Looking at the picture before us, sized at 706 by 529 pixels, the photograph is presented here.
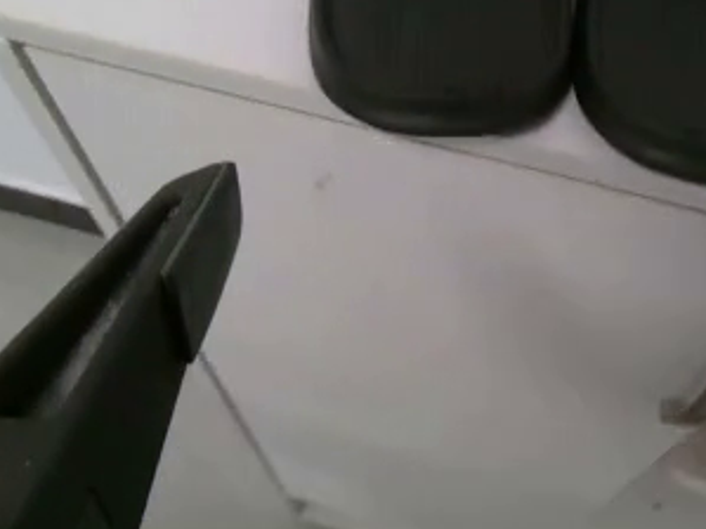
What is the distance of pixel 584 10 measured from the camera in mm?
233

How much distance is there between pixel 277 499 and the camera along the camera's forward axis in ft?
2.91

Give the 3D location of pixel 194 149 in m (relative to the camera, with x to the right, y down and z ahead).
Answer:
(-0.057, -0.042, 0.295)

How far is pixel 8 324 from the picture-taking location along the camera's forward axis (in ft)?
3.30

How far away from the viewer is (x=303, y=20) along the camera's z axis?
253 millimetres

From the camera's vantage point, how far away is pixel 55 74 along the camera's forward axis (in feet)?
0.94

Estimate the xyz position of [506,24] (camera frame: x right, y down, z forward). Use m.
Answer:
(0.046, -0.072, 0.224)

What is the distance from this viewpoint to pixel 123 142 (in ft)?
1.02

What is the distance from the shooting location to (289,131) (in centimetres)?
26.6

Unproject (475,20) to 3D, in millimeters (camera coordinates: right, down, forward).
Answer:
(37, -73, 224)

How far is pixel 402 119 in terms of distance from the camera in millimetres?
222

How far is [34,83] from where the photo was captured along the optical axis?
0.961 feet
